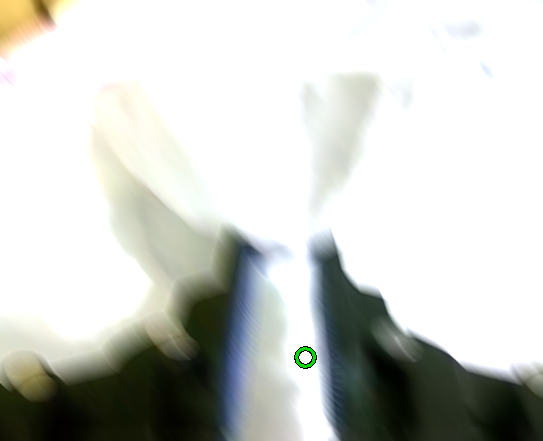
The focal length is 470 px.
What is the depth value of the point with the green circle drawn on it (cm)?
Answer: about 16.0 centimeters
